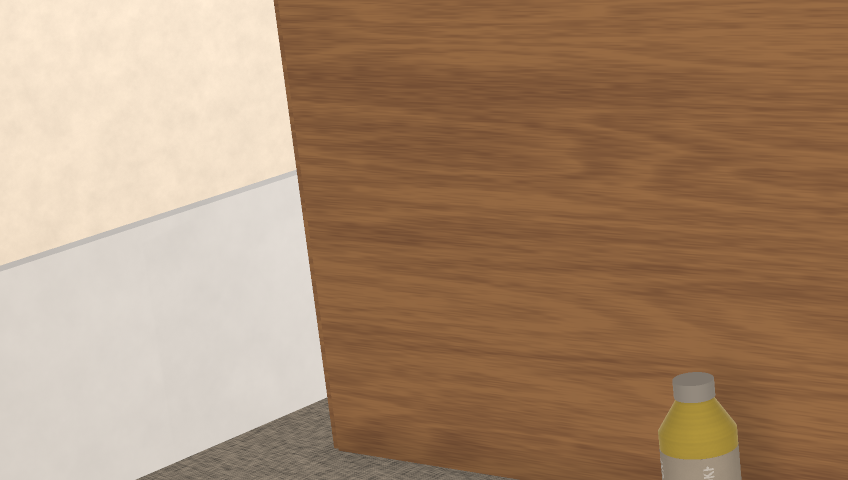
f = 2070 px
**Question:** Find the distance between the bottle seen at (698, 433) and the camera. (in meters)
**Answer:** 1.48 metres

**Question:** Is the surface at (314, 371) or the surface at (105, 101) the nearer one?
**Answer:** The surface at (314, 371)

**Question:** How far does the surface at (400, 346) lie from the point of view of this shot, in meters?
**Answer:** 1.72 metres

